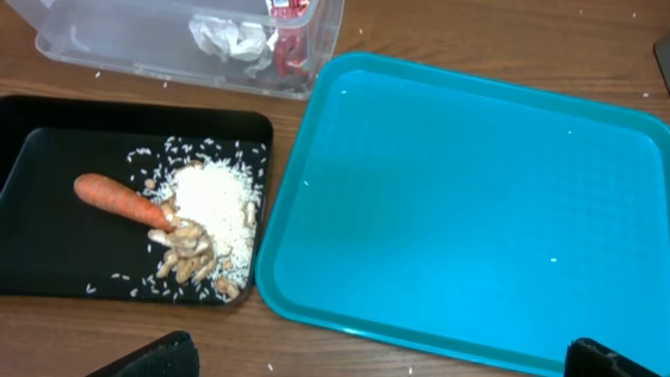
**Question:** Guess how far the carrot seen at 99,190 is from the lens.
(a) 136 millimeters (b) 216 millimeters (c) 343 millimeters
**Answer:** (c)

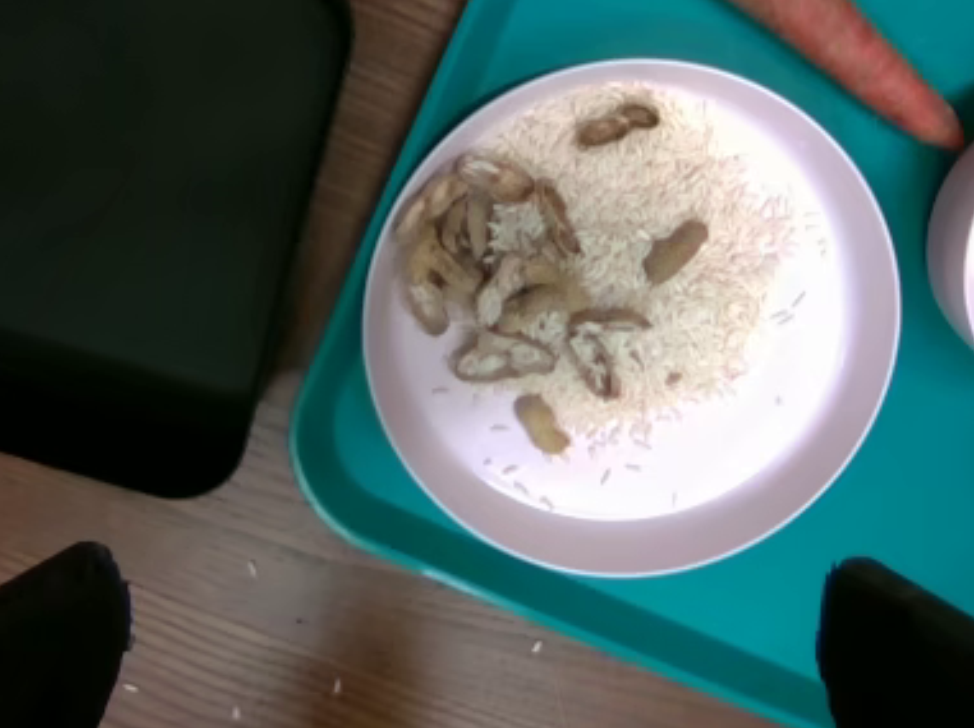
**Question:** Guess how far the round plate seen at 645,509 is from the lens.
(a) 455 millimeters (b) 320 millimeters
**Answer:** (b)

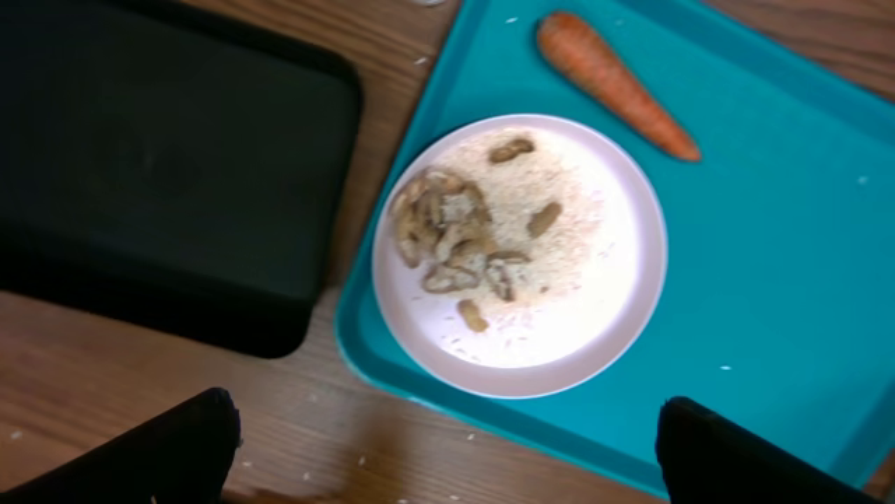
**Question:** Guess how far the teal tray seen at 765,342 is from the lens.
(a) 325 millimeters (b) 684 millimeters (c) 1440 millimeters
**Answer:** (a)

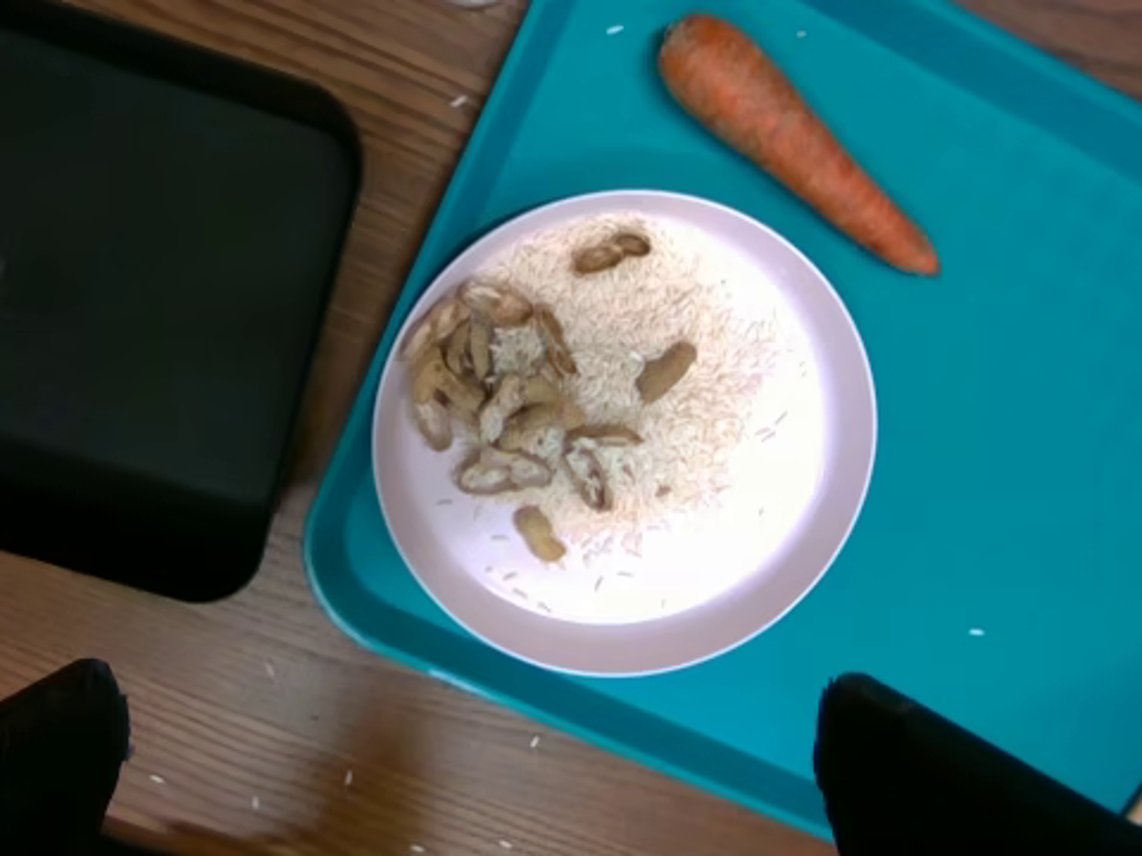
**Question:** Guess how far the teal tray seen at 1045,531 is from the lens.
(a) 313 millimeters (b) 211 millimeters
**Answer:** (a)

